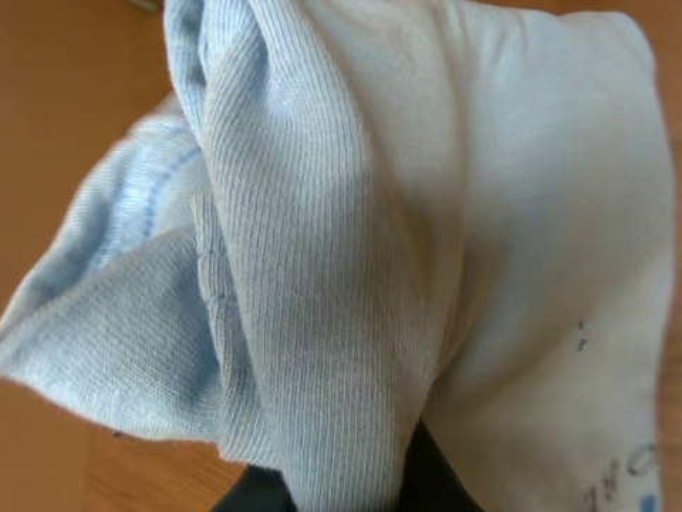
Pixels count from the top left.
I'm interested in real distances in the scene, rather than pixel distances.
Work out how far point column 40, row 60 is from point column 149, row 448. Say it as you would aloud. forty-two centimetres
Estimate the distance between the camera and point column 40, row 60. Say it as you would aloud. forty-eight centimetres
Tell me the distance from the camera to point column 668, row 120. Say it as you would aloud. twenty-five centimetres
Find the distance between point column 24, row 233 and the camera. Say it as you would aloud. forty-nine centimetres
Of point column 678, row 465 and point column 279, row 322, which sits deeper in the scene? point column 678, row 465
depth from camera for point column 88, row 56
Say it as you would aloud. fifty-one centimetres
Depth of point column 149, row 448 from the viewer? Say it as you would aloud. fifty centimetres
